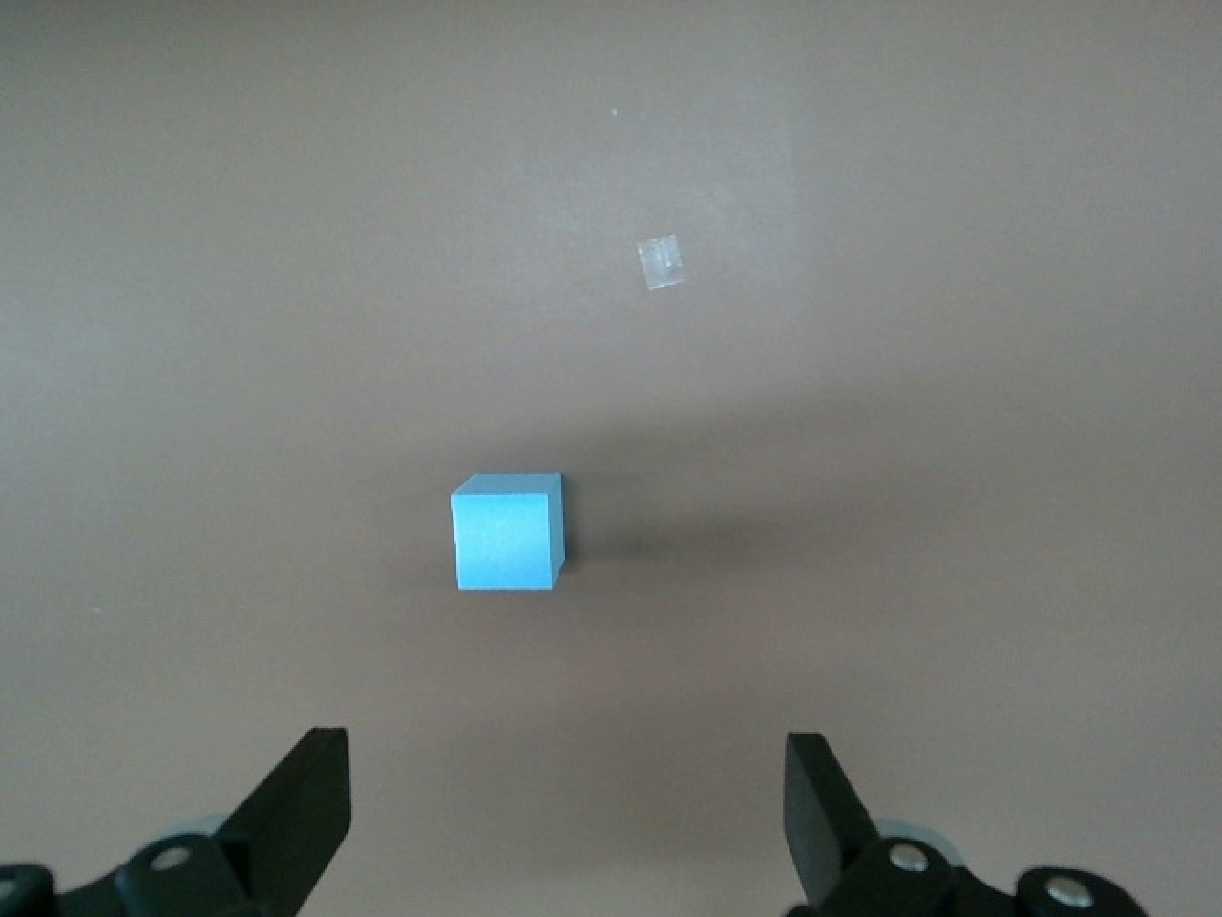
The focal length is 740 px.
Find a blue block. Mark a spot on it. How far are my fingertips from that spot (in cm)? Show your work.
Where the fingertips would meet: at (570, 746), depth ≈ 16.4 cm
Blue block: at (510, 533), depth ≈ 44.9 cm
Forward = object depth − fingertip depth = 44.9 − 16.4 = 28.5 cm
Right of the fingertips ≈ -5.4 cm
Down from the fingertips ≈ -2.2 cm
Distance = √(forward² + right² + down²) = √(28.5² + (-5.4)² + (-2.2)²) = 29.1 cm
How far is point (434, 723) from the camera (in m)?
0.546
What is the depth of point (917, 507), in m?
0.491
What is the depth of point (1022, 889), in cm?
9.9
